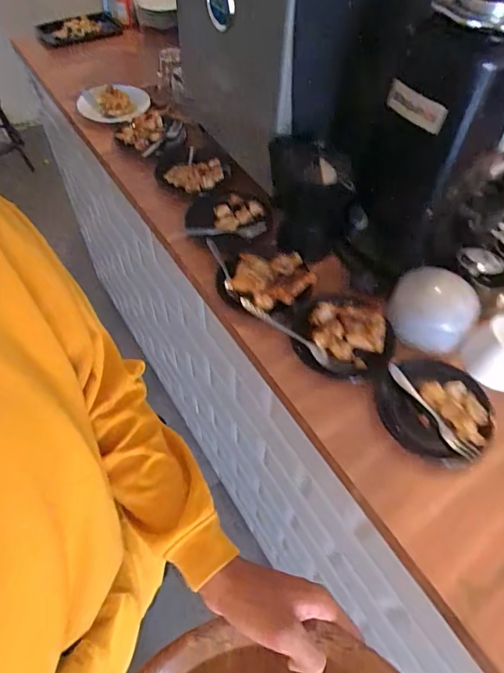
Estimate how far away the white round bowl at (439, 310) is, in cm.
62.2
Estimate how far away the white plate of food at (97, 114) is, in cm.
97.8
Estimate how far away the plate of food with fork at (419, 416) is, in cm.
56.4
